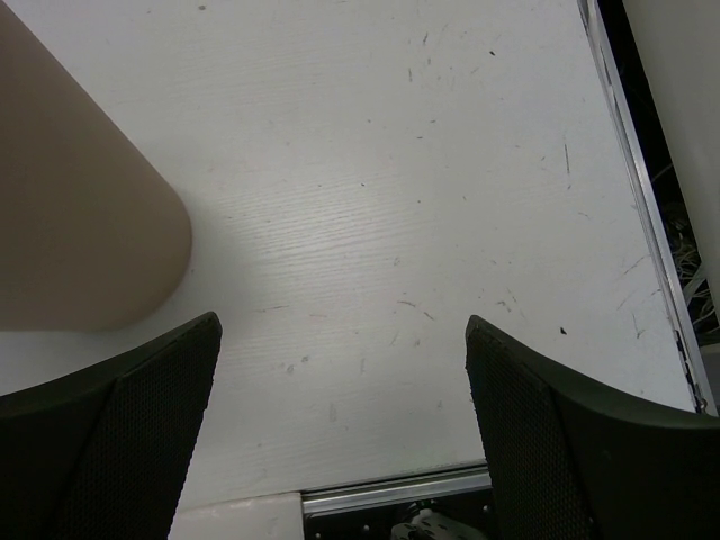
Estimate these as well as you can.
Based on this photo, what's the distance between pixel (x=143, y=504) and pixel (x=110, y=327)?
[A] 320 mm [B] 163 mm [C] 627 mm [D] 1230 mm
A
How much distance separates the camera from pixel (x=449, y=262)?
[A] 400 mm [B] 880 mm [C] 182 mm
A
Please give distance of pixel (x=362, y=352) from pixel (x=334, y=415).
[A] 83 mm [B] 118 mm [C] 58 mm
C
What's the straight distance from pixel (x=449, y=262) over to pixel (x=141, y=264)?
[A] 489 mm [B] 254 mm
B
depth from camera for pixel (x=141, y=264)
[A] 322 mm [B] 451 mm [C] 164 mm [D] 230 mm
A
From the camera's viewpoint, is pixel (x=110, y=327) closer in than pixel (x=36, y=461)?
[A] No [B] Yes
A
